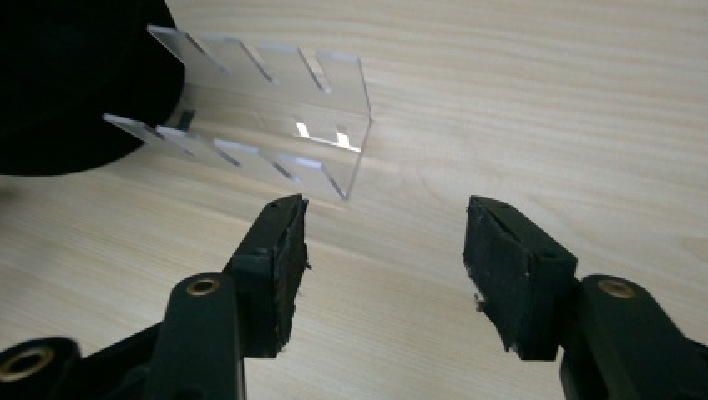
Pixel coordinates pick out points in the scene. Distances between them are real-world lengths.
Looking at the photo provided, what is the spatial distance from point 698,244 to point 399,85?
21.1cm

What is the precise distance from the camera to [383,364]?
0.723 ft

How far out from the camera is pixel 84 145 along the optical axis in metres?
0.233

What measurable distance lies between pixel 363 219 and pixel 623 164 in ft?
0.565

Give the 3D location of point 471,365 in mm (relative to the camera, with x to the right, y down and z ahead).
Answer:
(70, 98, 212)

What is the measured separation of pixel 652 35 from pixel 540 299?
283mm

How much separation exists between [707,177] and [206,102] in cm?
35.2

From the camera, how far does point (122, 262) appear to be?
272mm

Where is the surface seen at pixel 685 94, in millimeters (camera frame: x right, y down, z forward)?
(219, -70, 238)

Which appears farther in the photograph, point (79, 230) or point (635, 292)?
point (79, 230)

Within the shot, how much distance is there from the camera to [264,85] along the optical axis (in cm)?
28.7

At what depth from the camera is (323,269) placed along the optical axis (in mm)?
242

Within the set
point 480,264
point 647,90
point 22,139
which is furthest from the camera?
point 647,90

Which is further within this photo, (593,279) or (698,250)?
(698,250)

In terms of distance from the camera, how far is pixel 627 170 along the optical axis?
9.09 inches

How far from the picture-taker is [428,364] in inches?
8.52

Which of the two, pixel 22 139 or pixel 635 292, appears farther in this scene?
pixel 22 139

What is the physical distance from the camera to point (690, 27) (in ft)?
0.816

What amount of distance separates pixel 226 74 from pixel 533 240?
0.877 feet

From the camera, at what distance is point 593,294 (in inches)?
2.61

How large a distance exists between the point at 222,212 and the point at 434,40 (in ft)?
0.677

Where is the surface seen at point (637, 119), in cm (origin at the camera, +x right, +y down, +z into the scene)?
(18.8, -5.3, 23.9)

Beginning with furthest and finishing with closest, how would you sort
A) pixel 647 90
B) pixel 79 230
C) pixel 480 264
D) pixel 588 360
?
pixel 79 230
pixel 647 90
pixel 480 264
pixel 588 360
